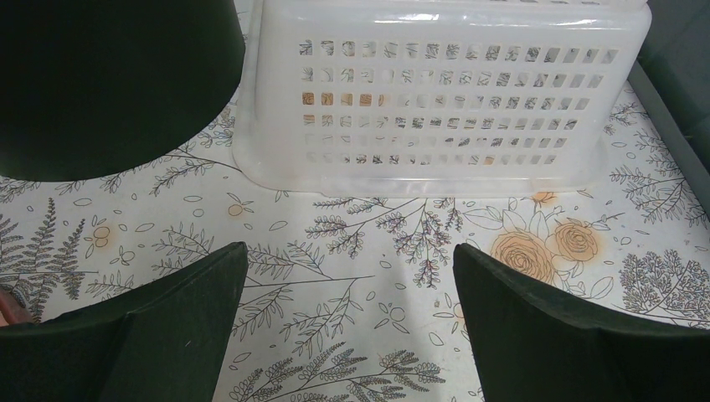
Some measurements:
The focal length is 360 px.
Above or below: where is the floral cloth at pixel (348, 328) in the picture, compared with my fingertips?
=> below
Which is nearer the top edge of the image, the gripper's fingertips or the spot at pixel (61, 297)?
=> the gripper's fingertips
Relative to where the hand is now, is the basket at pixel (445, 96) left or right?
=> right
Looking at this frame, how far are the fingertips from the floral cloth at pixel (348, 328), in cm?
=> 6.5 centimeters
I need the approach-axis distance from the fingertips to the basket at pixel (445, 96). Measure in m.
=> 0.090 meters
